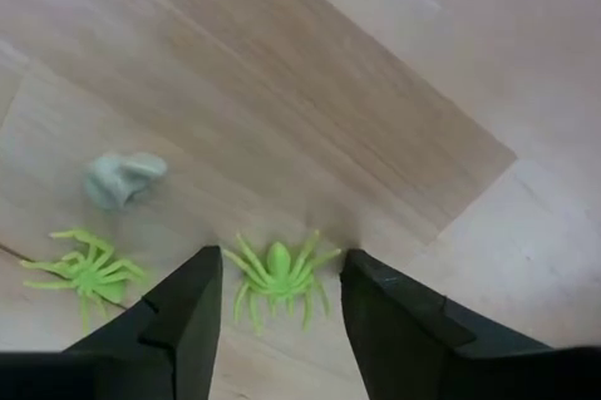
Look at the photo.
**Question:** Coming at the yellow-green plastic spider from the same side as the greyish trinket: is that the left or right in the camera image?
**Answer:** left

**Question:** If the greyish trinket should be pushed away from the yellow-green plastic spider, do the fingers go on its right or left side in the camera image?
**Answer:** right

